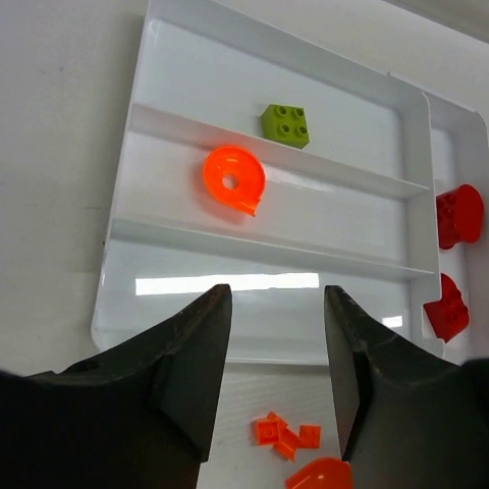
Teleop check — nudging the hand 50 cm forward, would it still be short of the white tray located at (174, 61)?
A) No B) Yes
A) No
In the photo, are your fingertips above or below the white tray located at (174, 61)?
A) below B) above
A) below
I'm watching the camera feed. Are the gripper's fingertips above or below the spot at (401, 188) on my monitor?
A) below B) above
A) below
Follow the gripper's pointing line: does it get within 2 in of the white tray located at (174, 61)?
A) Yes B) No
B) No
